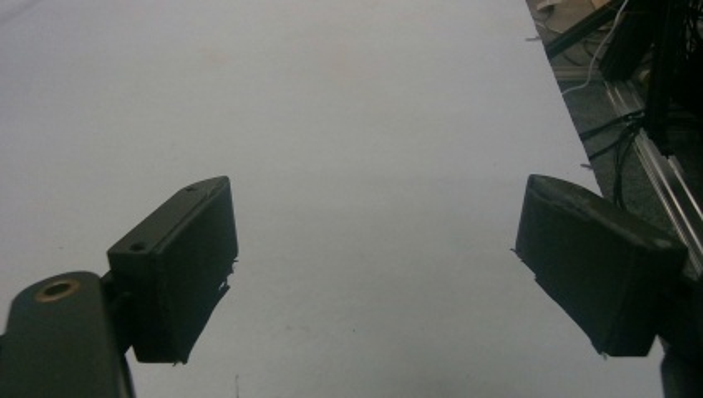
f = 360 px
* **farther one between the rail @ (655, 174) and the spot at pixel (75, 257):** The rail @ (655, 174).
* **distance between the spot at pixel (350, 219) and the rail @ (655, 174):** 110cm.
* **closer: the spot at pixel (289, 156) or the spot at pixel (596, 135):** The spot at pixel (289, 156).
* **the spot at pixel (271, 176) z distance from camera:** 20cm.
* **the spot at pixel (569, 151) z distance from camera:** 20cm.
